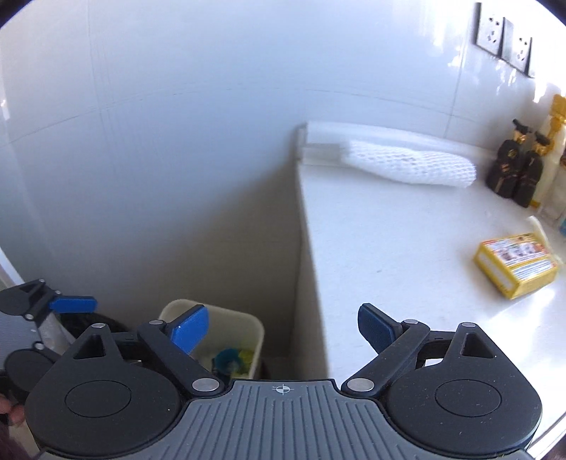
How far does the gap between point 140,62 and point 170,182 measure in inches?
8.35

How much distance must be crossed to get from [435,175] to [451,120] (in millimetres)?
132

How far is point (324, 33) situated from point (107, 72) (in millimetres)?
325

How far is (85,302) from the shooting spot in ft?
0.60

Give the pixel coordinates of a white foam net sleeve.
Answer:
(414, 165)

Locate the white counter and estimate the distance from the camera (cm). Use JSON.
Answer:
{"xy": [389, 248], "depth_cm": 25.5}

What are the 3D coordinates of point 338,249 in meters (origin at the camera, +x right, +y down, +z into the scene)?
(0.054, 0.006, 0.252)

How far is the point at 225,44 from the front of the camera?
277 mm

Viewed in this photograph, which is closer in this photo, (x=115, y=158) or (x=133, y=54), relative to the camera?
(x=133, y=54)

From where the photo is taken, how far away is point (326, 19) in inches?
10.00

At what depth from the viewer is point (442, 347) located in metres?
0.07

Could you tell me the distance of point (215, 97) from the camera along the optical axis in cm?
32.9

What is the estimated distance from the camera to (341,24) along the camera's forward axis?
0.845ft

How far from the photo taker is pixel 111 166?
386mm

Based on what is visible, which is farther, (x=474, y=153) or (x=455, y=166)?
(x=474, y=153)

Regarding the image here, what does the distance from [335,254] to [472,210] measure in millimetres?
252

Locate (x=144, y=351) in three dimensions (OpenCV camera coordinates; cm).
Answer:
(-4.5, 3.5, 7.3)

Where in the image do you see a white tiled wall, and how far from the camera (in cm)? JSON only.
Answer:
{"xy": [177, 142], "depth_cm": 37.1}

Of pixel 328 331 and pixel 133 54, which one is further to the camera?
pixel 133 54

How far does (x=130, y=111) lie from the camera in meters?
0.33

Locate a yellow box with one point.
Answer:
[517, 264]
